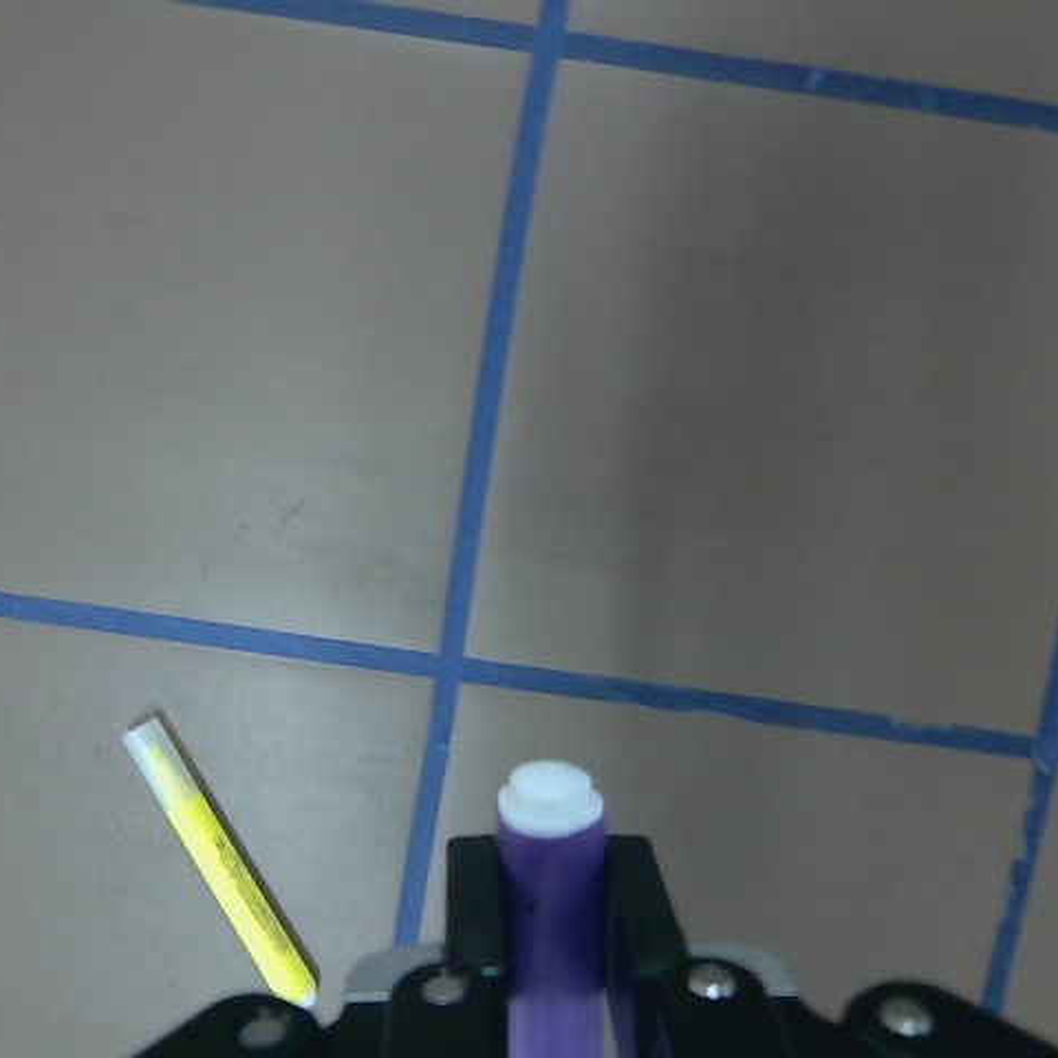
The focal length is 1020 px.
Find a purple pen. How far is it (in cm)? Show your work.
Pixel: (547, 803)
Edge pixels: (508, 909), (602, 909)
Apparent span = 602 - 508 = 94 px
Actual span ≈ 1.3 cm
Distance from the camera = focal length × actual span / apparent span = 1020 × 1.3 / 94 = 14.1 cm
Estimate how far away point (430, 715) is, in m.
0.404
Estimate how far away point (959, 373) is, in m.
0.390
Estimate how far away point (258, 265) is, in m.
0.386
